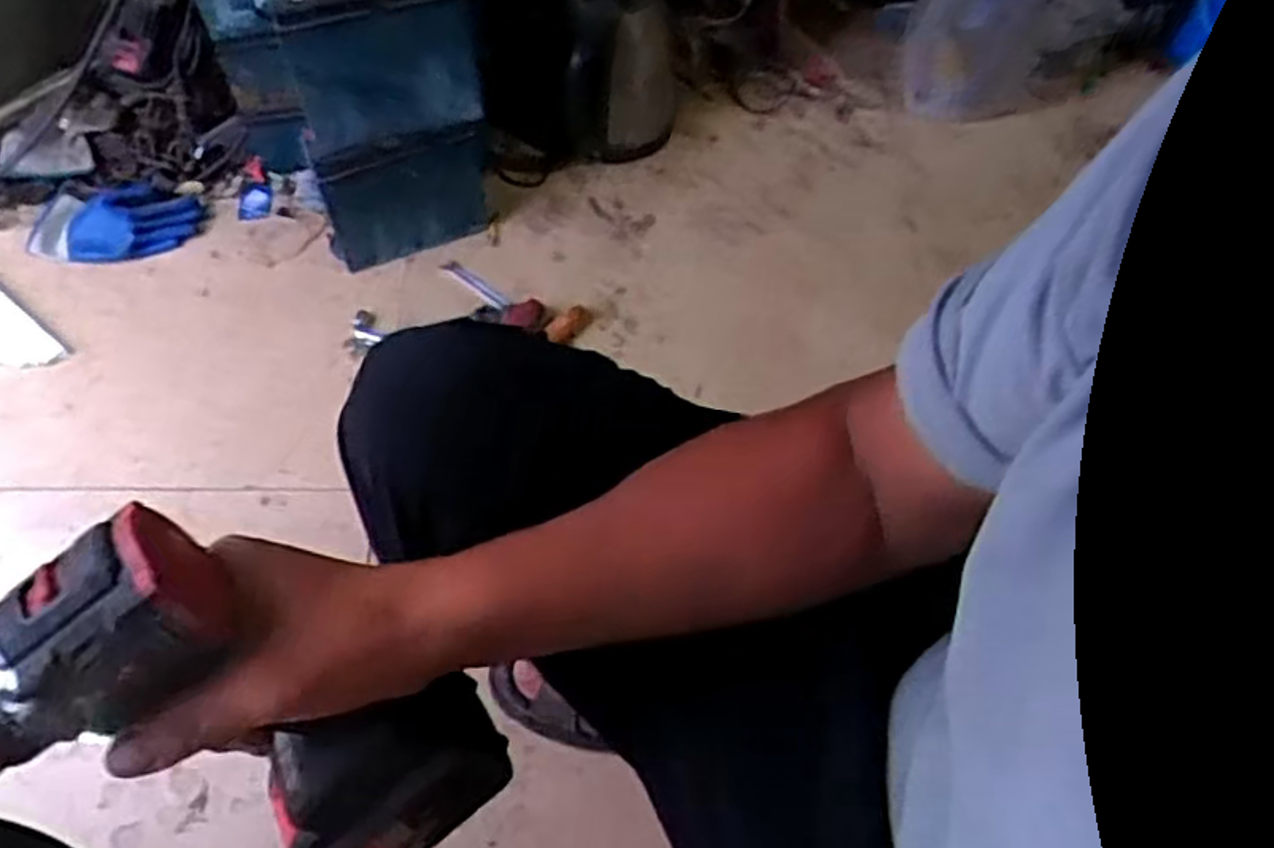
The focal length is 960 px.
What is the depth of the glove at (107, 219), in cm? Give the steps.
Endpoints: (29, 238), (208, 216)
Physical size ≈ 22.3 cm
Size in pixels = √((208 - 29)² + (238 - 216)²) = 180 px
Depth = focal length · physical size / size in pixels = 960 · 22.3 / 180 = 118.9 cm
